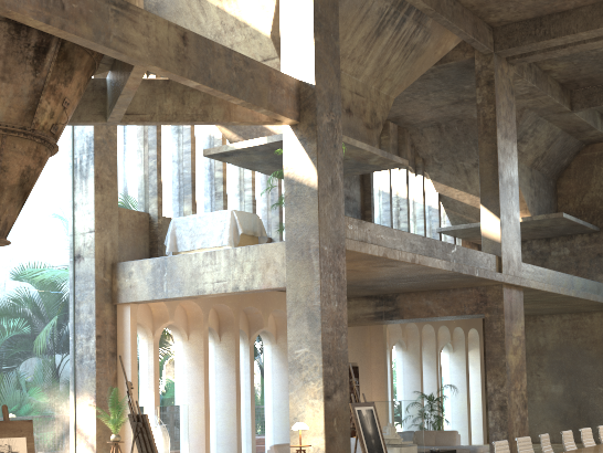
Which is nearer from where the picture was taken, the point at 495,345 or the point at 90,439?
the point at 90,439

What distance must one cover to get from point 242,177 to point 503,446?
10148mm

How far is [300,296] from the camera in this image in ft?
46.7

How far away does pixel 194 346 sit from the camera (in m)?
18.4

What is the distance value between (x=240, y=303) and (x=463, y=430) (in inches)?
437

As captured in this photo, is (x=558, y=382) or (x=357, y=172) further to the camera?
(x=558, y=382)

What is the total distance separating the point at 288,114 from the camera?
1439cm

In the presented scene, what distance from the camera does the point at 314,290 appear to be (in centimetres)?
1411

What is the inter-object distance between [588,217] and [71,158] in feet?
107

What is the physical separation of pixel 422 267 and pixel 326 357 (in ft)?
12.7

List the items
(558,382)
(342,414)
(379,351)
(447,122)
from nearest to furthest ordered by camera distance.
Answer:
(342,414) < (379,351) < (447,122) < (558,382)

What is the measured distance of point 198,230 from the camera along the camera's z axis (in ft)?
55.3

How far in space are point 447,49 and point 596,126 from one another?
8.18m

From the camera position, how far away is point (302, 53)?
582 inches

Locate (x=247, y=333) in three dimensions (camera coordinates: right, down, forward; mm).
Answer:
(-1114, 2226, 20128)

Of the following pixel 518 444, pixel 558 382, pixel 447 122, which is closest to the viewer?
pixel 518 444

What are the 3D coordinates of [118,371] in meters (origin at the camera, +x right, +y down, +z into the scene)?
(-3.18, 2.53, 16.80)

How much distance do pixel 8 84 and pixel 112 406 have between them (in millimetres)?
6375

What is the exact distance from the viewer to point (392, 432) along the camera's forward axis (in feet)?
155

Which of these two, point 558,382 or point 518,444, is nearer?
point 518,444

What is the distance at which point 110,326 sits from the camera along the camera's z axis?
1682 cm

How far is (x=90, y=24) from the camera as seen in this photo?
11.2 metres

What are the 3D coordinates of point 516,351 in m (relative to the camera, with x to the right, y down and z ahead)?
(4.58, 2.67, 20.45)
